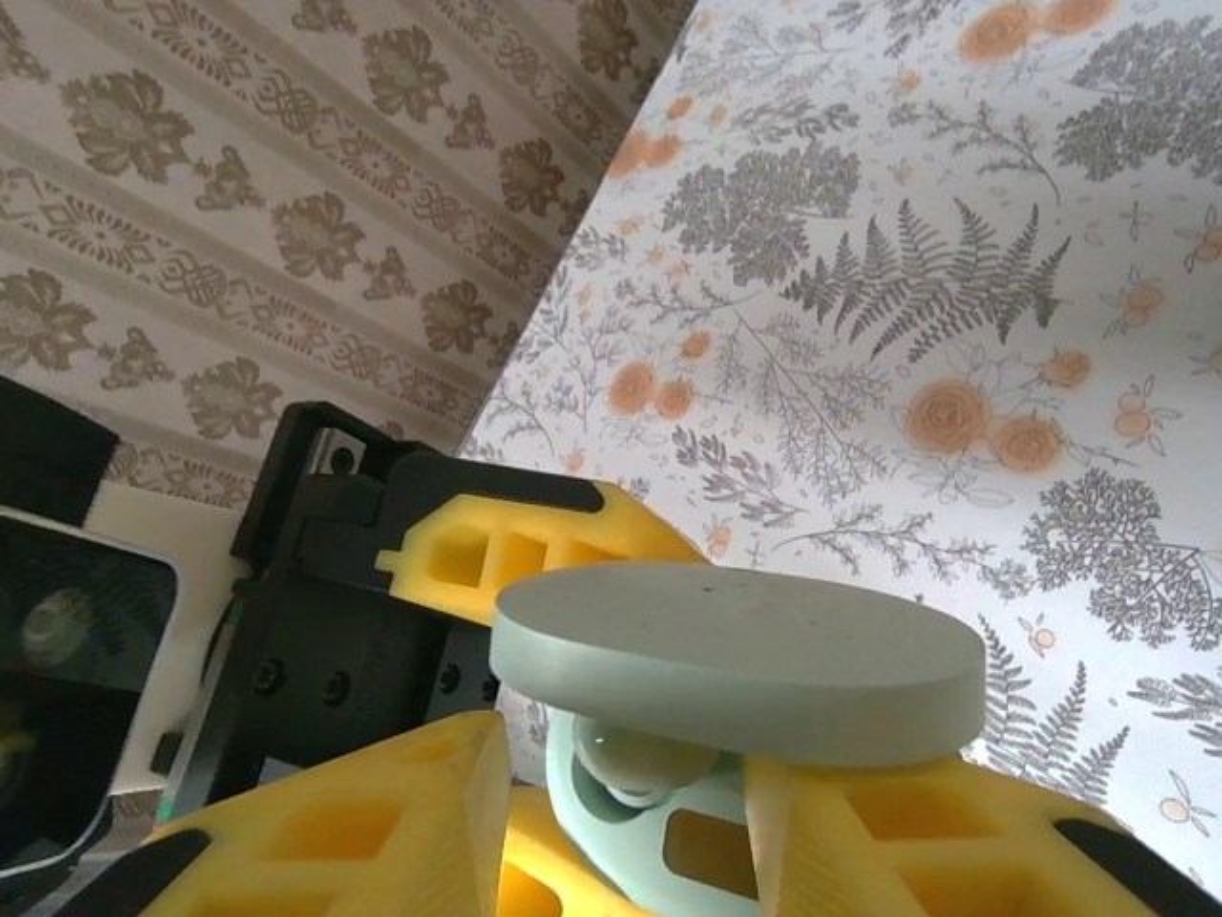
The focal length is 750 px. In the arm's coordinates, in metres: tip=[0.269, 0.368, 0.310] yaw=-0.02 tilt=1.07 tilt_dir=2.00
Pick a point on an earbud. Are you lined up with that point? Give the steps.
Earbud: at (642, 768)
Spot straight below the gripper: (664, 747)
Offset right in the image ≈ -0.004 m
Offset up in the image ≈ -0.003 m
Image right, in the arm's axes = (cos(yaw), sin(yaw)) = (cos(-0.02), sin(-0.02)) = (1.000, -0.020)
Image up, in the arm's axes = (-sin(yaw), cos(yaw)) = (0.020, 1.000)
Move = offset right × image right + offset up × image up = -0.004 × (1.000, -0.020) + (-0.003) × (0.020, 1.000) = (-0.004, -0.003) m
New position = tip + move = (0.269, 0.368) + (-0.004, -0.003) = (0.265, 0.365) m
Length of the move = √((-0.004)² + (-0.003)²) = 0.005 m
Lined up (within 0.02 m)? 0.005 < 0.02, so yes
